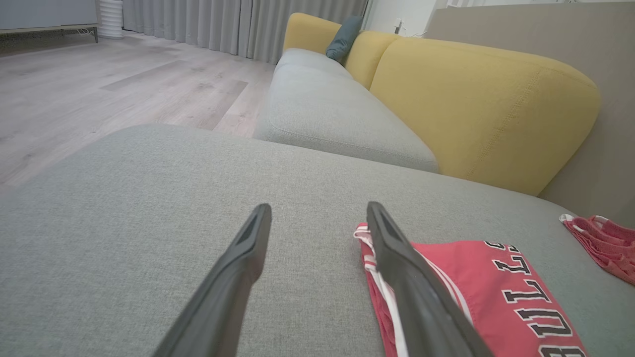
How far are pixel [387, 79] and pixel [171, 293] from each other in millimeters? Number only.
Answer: 1448
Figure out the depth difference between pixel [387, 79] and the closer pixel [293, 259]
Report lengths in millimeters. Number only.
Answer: 1107
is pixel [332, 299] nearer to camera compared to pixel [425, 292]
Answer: no
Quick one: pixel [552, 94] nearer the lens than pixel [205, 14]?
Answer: yes
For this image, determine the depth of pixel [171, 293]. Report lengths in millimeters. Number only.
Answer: 191
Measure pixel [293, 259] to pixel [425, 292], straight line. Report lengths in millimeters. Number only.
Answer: 189
